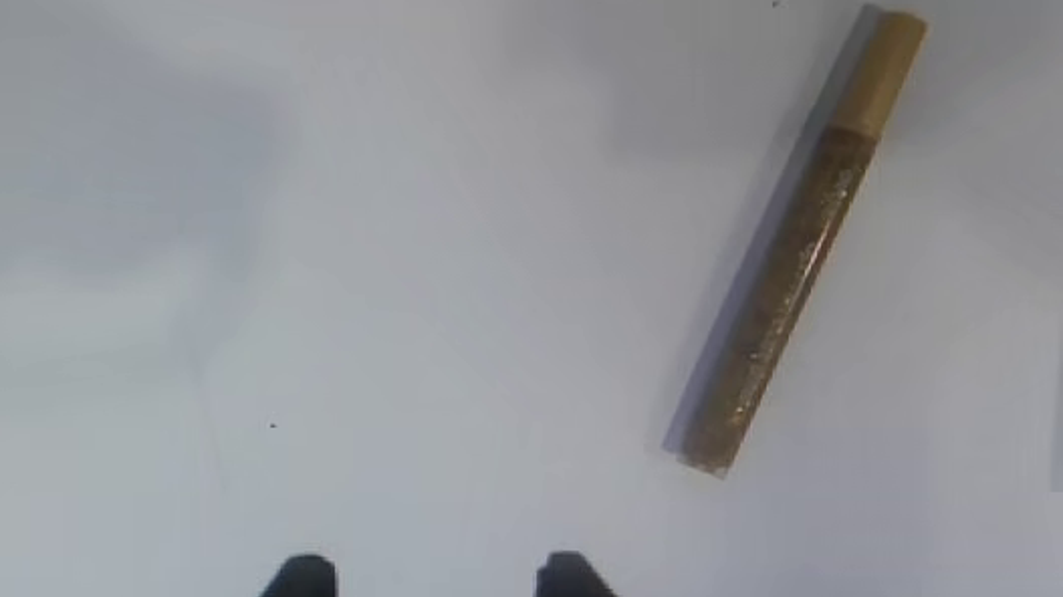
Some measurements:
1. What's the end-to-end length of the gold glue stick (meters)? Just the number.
0.130
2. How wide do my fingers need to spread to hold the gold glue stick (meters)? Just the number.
0.014
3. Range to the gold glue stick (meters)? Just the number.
0.266
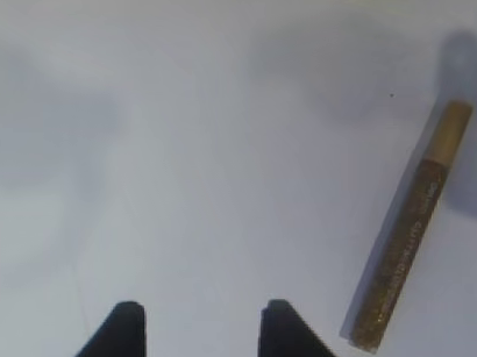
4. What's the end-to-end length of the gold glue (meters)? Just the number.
0.129
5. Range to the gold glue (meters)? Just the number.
0.280
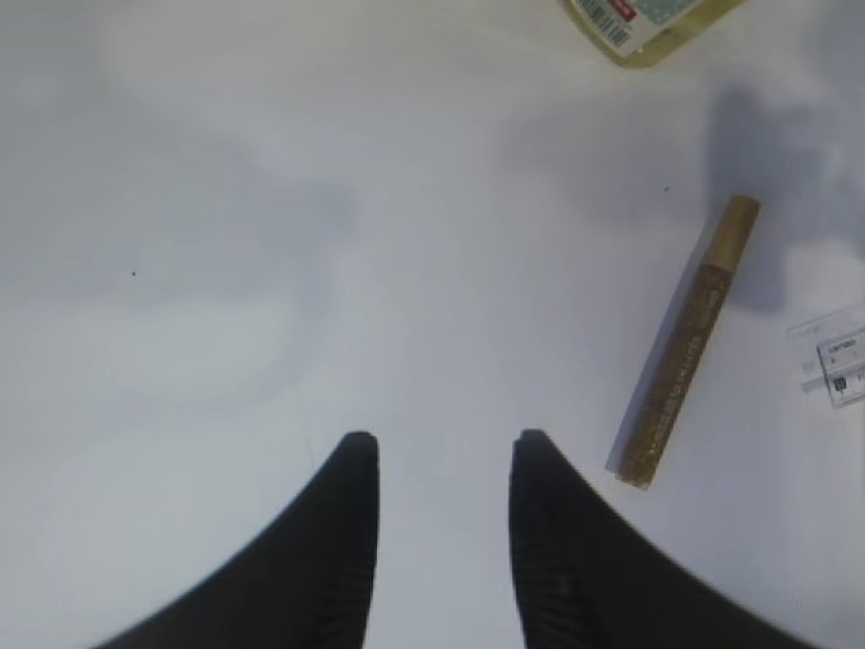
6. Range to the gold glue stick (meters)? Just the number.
0.279
